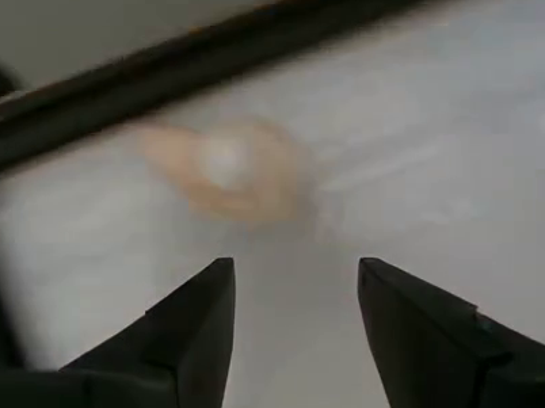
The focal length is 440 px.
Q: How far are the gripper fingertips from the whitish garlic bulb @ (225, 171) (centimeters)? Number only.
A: 8.3
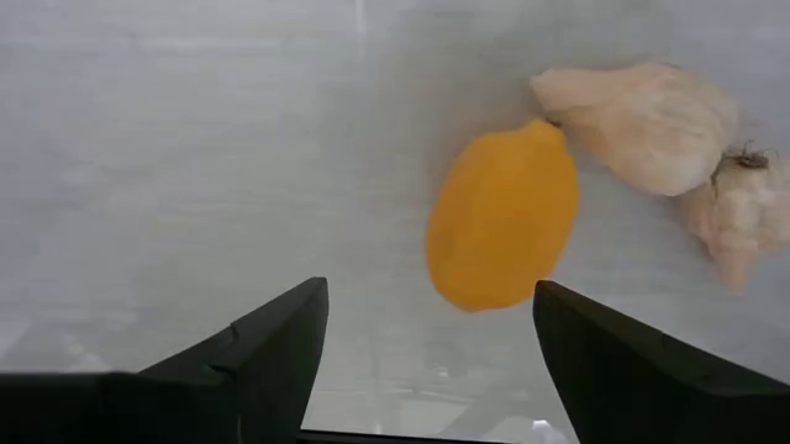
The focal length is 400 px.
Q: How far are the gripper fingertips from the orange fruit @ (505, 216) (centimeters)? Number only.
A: 3.8
